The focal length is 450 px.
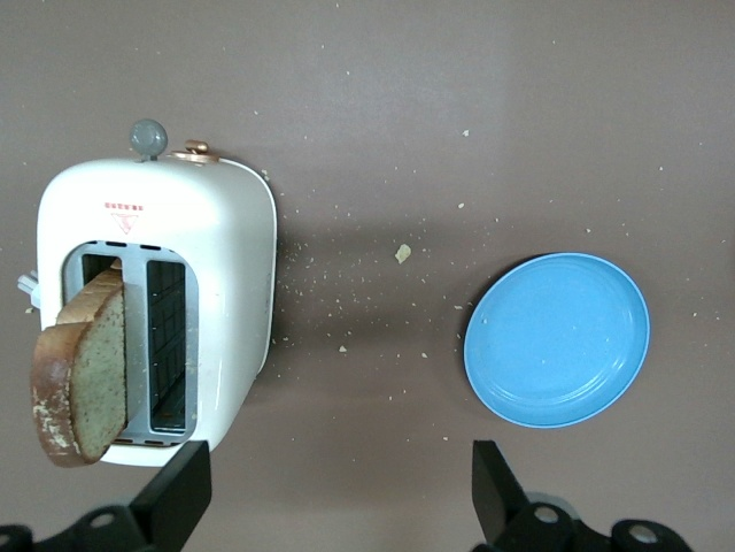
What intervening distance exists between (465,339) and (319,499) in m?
0.27

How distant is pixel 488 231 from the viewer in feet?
1.49

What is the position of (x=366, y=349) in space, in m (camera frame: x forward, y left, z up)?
(0.483, 0.005, -0.074)

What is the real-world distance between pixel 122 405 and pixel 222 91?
0.931 ft

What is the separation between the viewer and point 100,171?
0.27m

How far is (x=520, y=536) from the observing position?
0.10m

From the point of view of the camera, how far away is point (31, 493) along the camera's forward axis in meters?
0.52

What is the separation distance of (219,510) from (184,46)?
19.86 inches

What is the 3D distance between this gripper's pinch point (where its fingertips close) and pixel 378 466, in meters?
0.39

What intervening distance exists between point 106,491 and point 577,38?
700 mm

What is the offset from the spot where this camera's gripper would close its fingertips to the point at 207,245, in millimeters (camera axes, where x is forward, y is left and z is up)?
(122, 96, 85)

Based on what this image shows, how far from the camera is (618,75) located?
1.381 ft

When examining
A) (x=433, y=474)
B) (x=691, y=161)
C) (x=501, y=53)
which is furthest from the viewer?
(x=433, y=474)

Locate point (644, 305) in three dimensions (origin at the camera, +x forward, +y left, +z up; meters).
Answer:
(0.459, -0.284, -0.025)

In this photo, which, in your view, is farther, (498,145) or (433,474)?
(433,474)

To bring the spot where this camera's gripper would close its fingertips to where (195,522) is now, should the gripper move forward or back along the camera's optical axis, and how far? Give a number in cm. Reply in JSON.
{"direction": "back", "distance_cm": 2.8}

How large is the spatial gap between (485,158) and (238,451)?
420mm

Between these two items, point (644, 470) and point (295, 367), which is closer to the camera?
point (295, 367)

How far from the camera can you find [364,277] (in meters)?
0.46

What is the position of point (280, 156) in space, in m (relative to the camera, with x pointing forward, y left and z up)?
(0.428, 0.087, 0.119)

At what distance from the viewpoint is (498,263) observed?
1.524 ft

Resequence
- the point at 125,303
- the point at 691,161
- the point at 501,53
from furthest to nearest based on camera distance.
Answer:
the point at 691,161, the point at 501,53, the point at 125,303

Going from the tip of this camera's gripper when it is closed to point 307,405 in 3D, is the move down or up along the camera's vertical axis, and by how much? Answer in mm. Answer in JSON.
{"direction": "down", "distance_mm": 77}

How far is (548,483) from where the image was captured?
540 mm

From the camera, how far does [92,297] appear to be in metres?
0.28

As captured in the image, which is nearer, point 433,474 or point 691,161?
point 691,161

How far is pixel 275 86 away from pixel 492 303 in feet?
0.99
